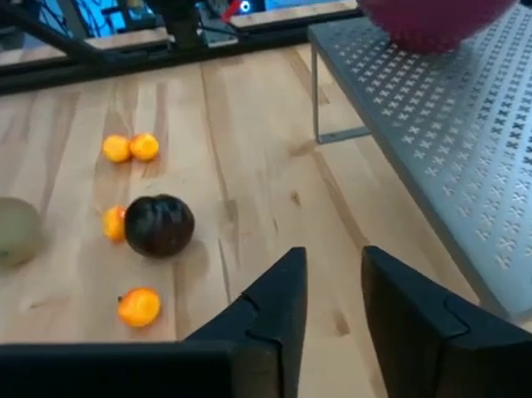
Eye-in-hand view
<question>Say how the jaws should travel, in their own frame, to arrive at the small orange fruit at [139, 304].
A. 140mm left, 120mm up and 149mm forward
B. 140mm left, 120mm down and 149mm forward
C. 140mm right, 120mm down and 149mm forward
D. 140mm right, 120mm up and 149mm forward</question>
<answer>B</answer>
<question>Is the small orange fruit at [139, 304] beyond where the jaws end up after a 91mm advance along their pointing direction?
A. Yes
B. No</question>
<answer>A</answer>
